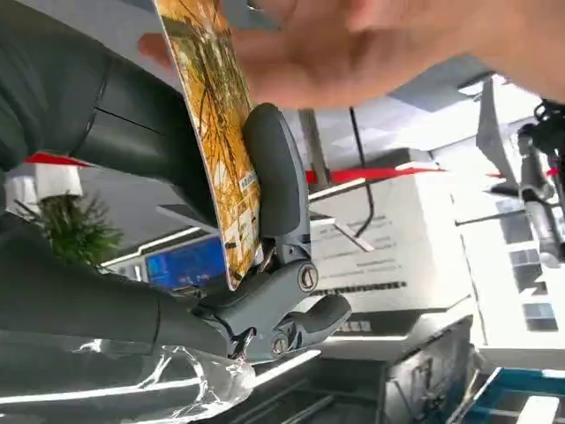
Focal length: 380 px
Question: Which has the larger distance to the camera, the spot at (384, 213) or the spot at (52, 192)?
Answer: The spot at (384, 213).

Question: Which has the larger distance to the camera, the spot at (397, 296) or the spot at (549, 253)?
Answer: The spot at (397, 296).

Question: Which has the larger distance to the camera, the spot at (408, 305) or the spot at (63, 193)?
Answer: The spot at (408, 305).

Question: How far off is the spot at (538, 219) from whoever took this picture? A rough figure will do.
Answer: 1.7 meters.

